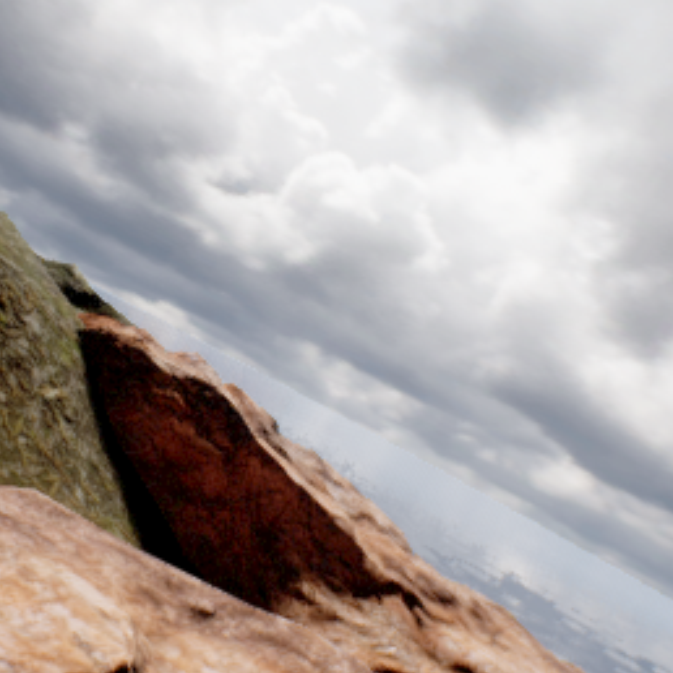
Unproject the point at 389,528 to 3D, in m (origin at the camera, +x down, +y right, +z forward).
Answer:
(16.27, 3.94, 74.23)

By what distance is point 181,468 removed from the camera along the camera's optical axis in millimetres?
49178

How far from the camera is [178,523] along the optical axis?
158 ft

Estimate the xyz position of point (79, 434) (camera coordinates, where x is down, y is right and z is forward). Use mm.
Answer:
(5273, -14060, 43852)

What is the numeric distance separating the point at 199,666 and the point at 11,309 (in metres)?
22.3

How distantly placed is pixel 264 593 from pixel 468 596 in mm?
22490

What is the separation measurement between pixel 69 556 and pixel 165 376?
69.0 ft

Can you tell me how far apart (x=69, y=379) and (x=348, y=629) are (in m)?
21.4

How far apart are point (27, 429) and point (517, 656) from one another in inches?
1582

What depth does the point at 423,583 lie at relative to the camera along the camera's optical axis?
198 ft

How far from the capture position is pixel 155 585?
3396cm

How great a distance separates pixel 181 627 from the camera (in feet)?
108

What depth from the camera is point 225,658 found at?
1282 inches

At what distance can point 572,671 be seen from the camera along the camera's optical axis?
70.4 meters

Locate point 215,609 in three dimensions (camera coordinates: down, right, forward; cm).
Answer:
(1137, -532, 3532)

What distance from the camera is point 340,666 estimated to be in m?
36.2

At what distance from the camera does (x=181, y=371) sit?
51.3 m
